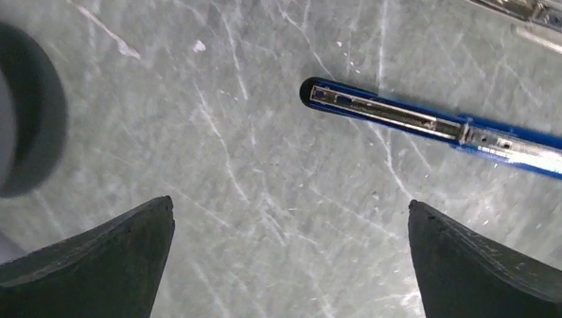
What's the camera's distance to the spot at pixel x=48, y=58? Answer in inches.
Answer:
approximately 17.6 in
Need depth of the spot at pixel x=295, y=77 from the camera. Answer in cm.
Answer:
approximately 38.3 cm
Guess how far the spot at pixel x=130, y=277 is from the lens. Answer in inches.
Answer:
approximately 4.6 in
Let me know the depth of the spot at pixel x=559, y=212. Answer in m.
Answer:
approximately 0.343 m
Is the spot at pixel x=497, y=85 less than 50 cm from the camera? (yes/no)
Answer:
yes
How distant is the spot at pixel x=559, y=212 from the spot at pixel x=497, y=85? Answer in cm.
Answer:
approximately 12.5 cm
